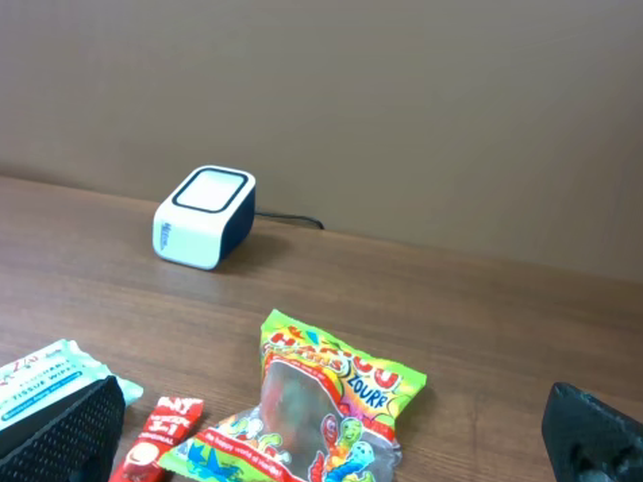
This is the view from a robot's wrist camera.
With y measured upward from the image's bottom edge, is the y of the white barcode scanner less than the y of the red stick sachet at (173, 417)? no
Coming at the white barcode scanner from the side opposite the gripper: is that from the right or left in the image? left
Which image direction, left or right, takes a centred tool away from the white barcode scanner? right
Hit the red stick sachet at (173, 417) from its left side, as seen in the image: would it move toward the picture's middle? yes
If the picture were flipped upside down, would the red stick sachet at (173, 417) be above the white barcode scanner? yes
